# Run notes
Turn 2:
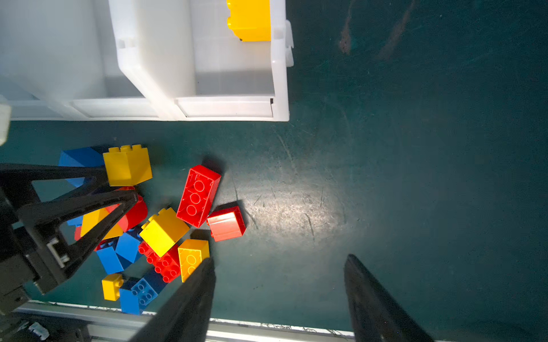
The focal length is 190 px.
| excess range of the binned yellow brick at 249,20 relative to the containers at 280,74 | 0.027 meters. |
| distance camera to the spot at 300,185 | 0.228 meters. |
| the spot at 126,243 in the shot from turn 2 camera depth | 0.266 meters. |
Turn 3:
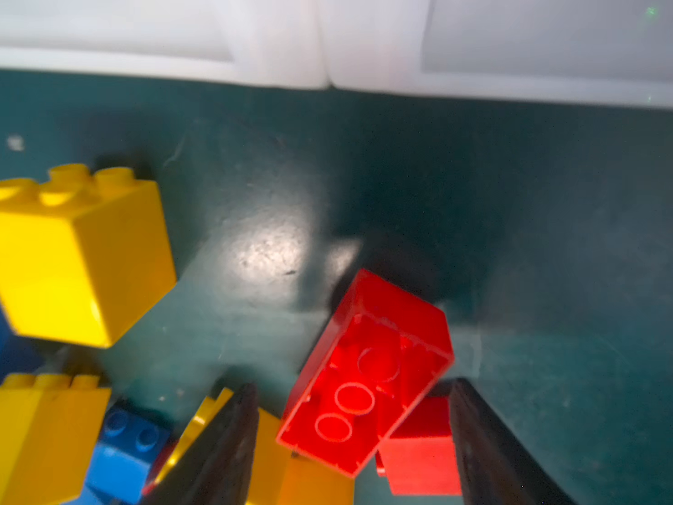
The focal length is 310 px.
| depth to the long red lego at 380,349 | 0.095 meters. |
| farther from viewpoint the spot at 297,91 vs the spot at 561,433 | The spot at 561,433. |
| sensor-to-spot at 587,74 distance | 0.072 meters. |
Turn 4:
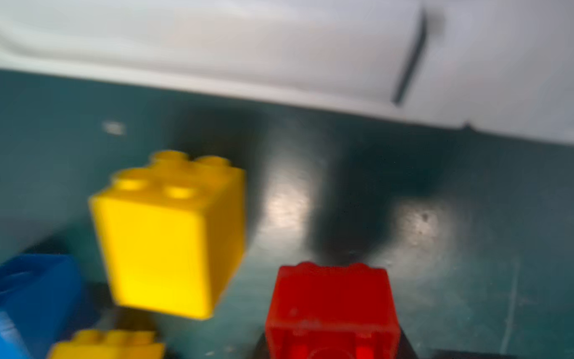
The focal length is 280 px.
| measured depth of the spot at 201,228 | 0.088 meters. |
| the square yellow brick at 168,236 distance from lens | 0.090 meters. |
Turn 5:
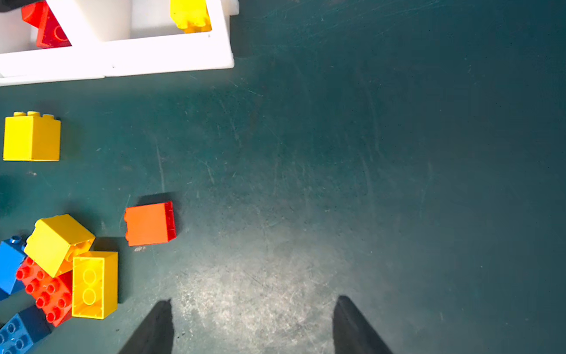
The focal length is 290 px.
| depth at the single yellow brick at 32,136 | 0.242 meters. |
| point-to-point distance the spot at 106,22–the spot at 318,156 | 0.213 meters. |
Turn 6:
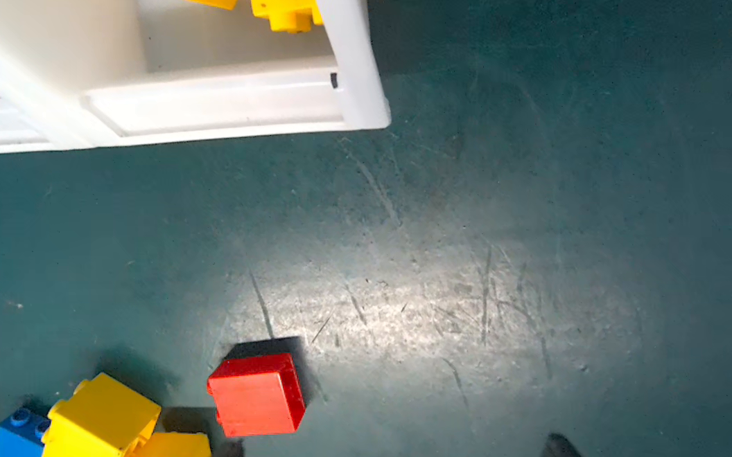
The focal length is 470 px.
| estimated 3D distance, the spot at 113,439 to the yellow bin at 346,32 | 0.221 meters. |
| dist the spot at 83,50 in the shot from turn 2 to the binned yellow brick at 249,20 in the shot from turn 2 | 0.188 meters. |
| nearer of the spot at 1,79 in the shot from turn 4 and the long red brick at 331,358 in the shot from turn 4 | The long red brick at 331,358 in the shot from turn 4. |
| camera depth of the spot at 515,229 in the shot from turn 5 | 0.242 meters. |
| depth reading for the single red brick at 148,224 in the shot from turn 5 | 0.248 meters. |
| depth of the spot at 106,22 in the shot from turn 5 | 0.229 meters. |
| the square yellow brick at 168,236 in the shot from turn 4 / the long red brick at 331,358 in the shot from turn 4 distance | 0.056 meters. |
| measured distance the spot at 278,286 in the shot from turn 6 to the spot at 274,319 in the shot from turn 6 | 0.017 meters. |
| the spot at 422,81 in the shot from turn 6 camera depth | 0.188 meters. |
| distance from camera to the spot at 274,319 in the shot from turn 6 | 0.233 meters. |
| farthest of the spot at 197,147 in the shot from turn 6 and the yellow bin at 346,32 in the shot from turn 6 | The spot at 197,147 in the shot from turn 6. |
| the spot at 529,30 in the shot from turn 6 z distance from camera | 0.174 meters. |
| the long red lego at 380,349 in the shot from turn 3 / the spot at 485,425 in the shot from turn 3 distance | 0.031 meters. |
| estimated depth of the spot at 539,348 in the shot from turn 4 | 0.111 meters. |
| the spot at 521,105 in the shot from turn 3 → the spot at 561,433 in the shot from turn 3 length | 0.121 meters. |
